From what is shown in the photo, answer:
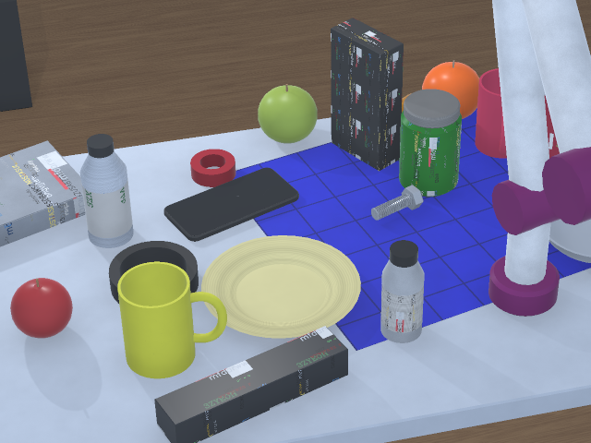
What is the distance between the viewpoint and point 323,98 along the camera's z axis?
10.969 ft

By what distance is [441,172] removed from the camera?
5.838 ft

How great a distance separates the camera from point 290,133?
186.7 cm

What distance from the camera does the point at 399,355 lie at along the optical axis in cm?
158.4

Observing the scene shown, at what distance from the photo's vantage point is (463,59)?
346.4 centimetres

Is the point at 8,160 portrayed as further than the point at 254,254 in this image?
Yes

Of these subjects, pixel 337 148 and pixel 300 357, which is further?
pixel 337 148

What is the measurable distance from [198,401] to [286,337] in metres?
0.15

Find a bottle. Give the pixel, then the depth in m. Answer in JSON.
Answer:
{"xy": [402, 293], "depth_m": 1.556}

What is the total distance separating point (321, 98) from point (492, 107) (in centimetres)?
153.2

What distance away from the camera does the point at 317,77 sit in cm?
341.2

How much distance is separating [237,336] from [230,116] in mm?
1717

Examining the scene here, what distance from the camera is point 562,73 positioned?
4.035ft

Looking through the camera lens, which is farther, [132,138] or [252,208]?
[132,138]

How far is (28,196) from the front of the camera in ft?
5.82

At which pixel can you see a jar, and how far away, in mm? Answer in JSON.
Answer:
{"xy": [430, 142], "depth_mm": 1751}

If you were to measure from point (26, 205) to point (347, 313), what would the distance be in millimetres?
421

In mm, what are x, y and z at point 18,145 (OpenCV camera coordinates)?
(-603, -166, 3217)

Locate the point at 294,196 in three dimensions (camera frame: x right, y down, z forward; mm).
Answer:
(-2, -31, 1800)
